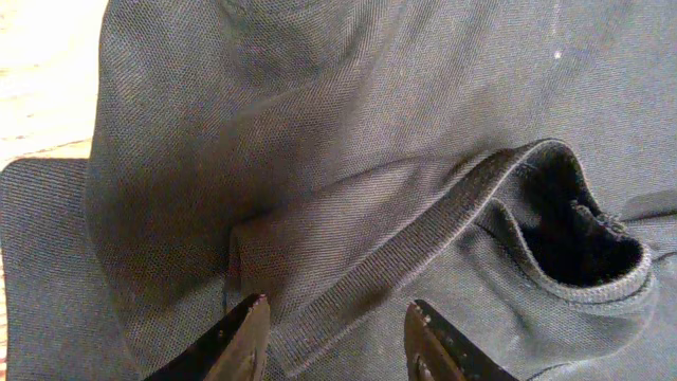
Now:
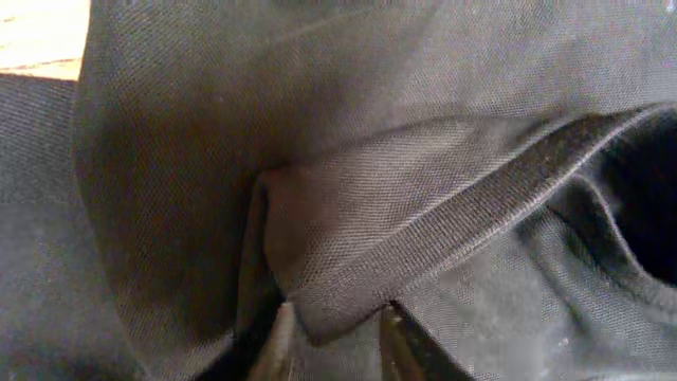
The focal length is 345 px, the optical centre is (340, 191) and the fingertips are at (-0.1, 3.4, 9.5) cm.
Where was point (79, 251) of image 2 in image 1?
[93, 297]
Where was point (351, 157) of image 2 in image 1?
[311, 209]
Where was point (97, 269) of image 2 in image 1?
[109, 310]
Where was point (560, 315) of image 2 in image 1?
[506, 316]
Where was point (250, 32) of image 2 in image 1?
[220, 109]
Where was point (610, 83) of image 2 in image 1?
[520, 118]
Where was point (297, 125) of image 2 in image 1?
[264, 182]
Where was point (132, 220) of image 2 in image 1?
[136, 266]
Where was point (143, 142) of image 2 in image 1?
[141, 205]
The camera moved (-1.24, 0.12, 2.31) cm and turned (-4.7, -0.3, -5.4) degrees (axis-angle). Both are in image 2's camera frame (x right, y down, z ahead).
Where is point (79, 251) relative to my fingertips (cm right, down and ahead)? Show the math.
In image 1: (93, 297)
Lens distortion: small
Without the rotation = (93, 297) rotated by (4.7, 0.3, 5.4) degrees = (93, 244)
Disparity in x = 93 - 79 = 14 px
Pixels from centre = 93 - 340 = -247 px
Depth = (focal length · move right - pixels from centre · move ahead) / disparity = (345 · (-1.24) - (-247) · 2.31) / 14 = (-427.8 - (-570.57)) / 14 = 142.77 / 14 = 10.2 cm
Right of the camera = (x - centre x) · depth / focal length = (79 - 340) · 10.2 / 345 = -7.7 cm
Down from the camera = (y - centre y) · depth / focal length = (251 - 191) · 10.2 / 345 = 1.8 cm
From the fingertips = (right, down, depth) - fingertips = (-7.7, 1.8, 10.2) - (-0.1, 3.4, 9.5) = (-7.6, -1.6, 0.7) cm
Between the fingers? no
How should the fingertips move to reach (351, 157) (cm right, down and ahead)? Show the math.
In image 1: (311, 209)
Lens distortion: small
Without the rotation = (311, 209) rotated by (4.7, 0.3, 5.4) degrees = (313, 178)
Disparity in x = 313 - 351 = -38 px
Pixels from centre = 313 - 340 = -27 px
Depth = (focal length · move right - pixels from centre · move ahead) / disparity = (345 · (-1.24) - (-27) · 2.31) / (-38) = (-427.8 - (-62.37)) / (-38) = -365.43 / (-38) = 9.6 cm
Right of the camera = (x - centre x) · depth / focal length = (351 - 340) · 9.6 / 345 = 0.3 cm
Down from the camera = (y - centre y) · depth / focal length = (157 - 191) · 9.6 / 345 = -0.9 cm
From the fingertips = (right, down, depth) - fingertips = (0.3, -0.9, 9.6) - (-0.1, 3.4, 9.5) = (0.4, -4.3, 0.1) cm
Between the fingers? no
